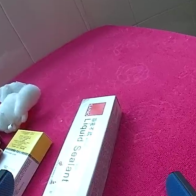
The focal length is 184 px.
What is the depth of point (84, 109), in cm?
20.8
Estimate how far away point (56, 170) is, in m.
0.164
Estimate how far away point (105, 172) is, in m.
0.167
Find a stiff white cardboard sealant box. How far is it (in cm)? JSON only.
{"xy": [77, 175], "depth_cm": 15.3}
